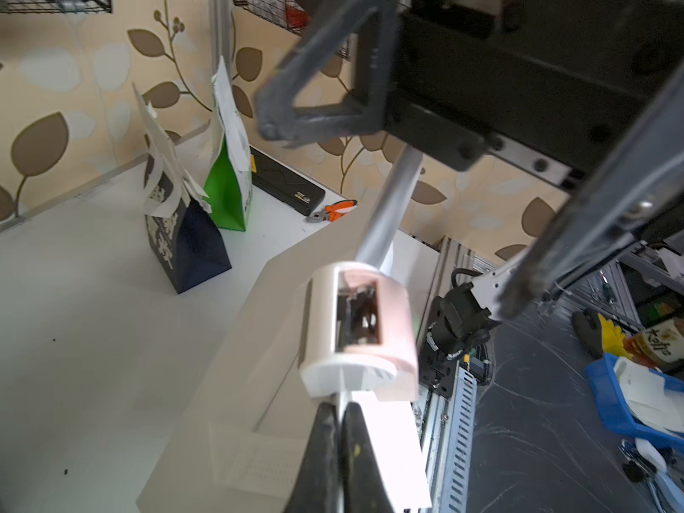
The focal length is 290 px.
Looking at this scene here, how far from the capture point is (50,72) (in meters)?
0.46

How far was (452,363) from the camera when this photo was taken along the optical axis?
53.7 centimetres

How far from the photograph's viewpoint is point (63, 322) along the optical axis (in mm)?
409

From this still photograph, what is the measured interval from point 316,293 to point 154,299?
47.7 centimetres

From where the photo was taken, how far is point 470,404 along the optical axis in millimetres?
501

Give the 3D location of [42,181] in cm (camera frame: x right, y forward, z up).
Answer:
(-54.0, 51.1, 12.7)

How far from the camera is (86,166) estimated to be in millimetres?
569

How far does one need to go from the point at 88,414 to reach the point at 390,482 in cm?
42.0

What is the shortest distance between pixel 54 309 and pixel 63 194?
0.803ft

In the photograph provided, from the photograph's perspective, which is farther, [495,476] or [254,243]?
[254,243]

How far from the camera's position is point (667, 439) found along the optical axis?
1.683ft

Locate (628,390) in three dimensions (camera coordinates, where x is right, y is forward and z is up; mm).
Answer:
(554, 556, -242)

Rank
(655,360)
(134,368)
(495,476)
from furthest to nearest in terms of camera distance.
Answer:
1. (655,360)
2. (495,476)
3. (134,368)

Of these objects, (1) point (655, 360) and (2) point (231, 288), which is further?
(1) point (655, 360)

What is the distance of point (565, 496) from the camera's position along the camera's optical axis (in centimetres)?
45.2

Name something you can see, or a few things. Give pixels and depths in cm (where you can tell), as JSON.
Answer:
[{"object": "pink-and-white stapler", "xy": [357, 328], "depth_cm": 8.8}, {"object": "receipt", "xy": [264, 467]}, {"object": "plain white bag", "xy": [232, 378]}]

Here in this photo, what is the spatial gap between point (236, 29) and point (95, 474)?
0.85 m

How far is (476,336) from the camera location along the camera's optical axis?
1.521ft
